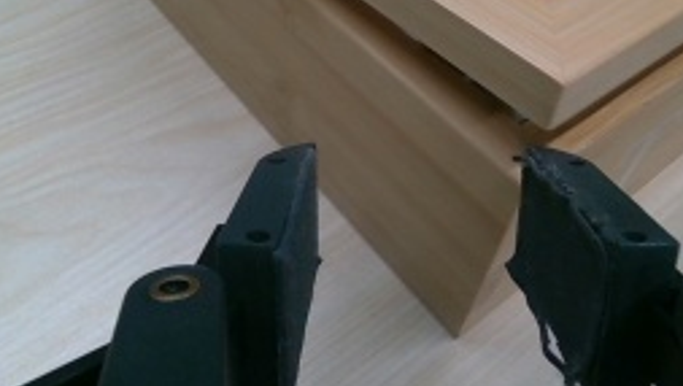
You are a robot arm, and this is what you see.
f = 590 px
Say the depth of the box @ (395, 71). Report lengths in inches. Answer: Looks like 5.2 in.
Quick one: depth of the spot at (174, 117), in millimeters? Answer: Depth: 222 mm.
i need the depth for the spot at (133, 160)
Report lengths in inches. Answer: Close to 8.2 in.
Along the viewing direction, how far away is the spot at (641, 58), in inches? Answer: Approximately 4.4 in.
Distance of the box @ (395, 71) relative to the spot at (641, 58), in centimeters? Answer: Estimated: 5.1 cm.
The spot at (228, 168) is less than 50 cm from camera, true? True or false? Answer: True
